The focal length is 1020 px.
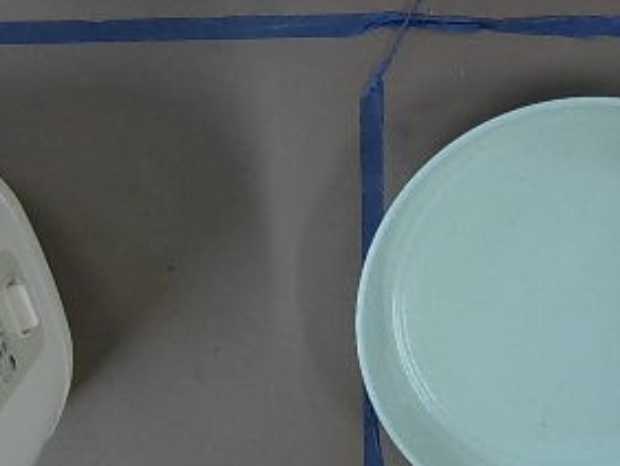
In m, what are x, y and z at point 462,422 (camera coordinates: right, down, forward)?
(0.070, 0.087, 0.477)

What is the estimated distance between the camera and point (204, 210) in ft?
1.530

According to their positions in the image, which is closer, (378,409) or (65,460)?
(378,409)

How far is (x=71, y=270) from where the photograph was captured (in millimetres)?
477

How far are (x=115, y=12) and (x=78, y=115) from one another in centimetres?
5.0

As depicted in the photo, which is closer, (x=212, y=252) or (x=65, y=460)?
(x=212, y=252)

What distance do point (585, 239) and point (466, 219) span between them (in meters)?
0.055

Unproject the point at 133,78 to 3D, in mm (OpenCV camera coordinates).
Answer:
(-78, -68, 450)

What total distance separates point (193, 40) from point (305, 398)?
6.88 inches

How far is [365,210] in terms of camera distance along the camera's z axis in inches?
18.24

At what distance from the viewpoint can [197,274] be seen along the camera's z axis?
47.5cm

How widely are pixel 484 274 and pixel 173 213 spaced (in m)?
0.143

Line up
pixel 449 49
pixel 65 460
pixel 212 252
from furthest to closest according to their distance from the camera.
1. pixel 65 460
2. pixel 212 252
3. pixel 449 49

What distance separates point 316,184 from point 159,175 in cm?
7.1

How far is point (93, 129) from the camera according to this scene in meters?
0.458

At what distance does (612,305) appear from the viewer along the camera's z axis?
0.462m

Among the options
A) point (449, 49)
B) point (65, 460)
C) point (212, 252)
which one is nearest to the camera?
point (449, 49)

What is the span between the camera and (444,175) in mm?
437

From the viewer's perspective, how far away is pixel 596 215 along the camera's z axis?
0.449 metres

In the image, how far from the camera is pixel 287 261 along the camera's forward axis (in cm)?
47.1

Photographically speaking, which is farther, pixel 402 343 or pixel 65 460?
pixel 65 460

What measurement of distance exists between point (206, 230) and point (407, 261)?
92mm

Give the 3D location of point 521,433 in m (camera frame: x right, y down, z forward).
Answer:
(0.098, 0.092, 0.480)
